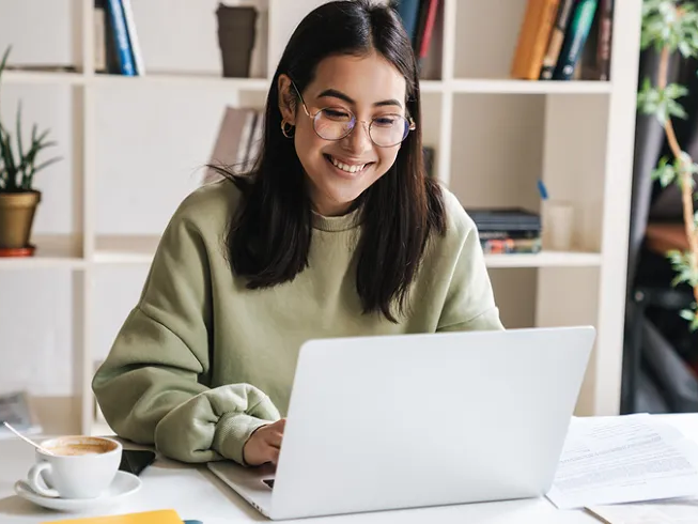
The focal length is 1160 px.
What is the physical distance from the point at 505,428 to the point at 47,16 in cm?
206

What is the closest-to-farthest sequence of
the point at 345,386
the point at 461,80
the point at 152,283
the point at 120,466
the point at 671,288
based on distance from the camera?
1. the point at 345,386
2. the point at 120,466
3. the point at 152,283
4. the point at 461,80
5. the point at 671,288

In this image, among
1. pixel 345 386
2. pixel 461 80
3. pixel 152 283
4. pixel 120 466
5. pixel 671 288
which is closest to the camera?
pixel 345 386

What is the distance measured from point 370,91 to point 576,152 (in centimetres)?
140

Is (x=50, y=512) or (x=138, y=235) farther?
(x=138, y=235)

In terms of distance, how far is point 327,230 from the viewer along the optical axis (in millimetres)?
1697

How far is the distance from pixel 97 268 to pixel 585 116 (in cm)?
124

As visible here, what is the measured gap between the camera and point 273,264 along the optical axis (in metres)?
1.63

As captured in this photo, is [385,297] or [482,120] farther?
[482,120]

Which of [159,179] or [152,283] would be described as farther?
[159,179]

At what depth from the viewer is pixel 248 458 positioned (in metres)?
1.32

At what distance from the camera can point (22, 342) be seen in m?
3.01

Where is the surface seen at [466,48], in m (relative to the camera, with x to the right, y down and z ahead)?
(0.31, -0.55, 3.02)

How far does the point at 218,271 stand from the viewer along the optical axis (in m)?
1.61

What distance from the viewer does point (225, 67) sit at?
2.58 m

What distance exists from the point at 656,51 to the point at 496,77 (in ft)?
1.56

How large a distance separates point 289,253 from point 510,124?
159 cm

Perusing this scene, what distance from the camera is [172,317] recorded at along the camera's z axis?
1.56 m

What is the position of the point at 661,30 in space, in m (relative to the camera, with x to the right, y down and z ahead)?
(0.80, -0.59, 2.98)

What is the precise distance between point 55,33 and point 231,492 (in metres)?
1.91

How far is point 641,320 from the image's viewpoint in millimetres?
3197

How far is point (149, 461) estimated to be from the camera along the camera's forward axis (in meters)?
1.35

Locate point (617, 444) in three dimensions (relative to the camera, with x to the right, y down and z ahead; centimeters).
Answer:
(33, 23, 145)
